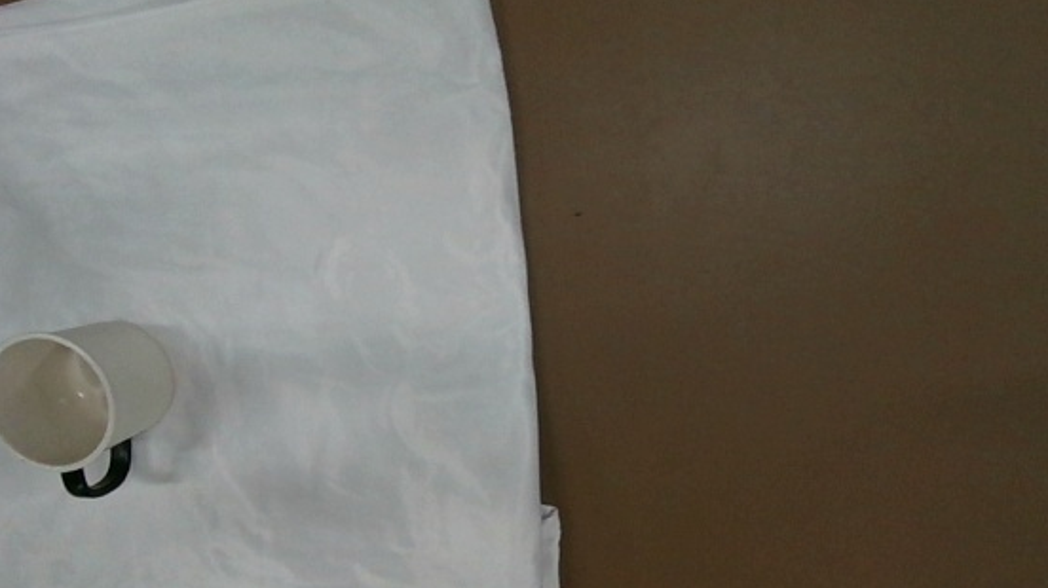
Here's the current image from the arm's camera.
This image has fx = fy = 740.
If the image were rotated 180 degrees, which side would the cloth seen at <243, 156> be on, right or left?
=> right
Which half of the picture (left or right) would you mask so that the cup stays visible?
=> right
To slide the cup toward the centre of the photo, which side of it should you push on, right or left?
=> left
